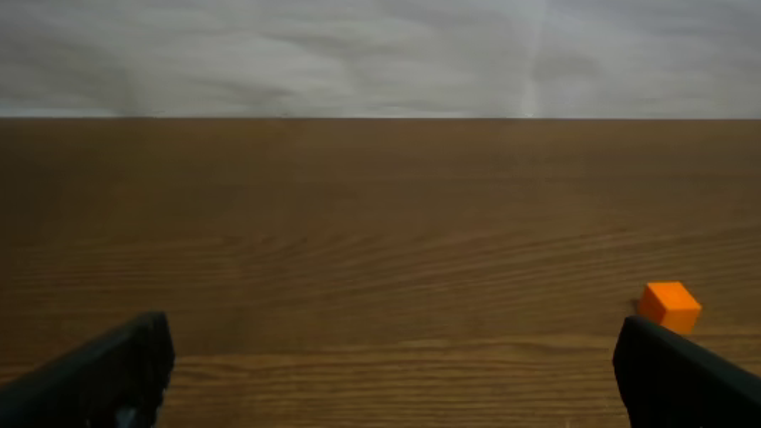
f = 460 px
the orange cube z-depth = 315 mm.
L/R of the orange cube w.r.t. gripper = Right.
